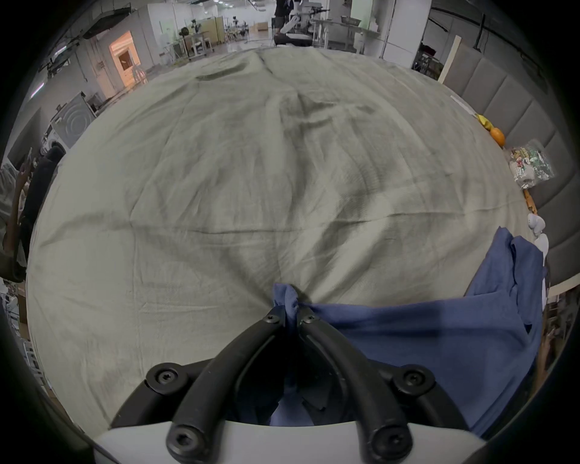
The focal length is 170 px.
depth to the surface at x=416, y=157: 0.18 m
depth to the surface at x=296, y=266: 0.13 m
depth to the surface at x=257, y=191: 0.15 m
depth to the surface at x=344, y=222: 0.14 m
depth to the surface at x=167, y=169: 0.16 m
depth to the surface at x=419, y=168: 0.17 m
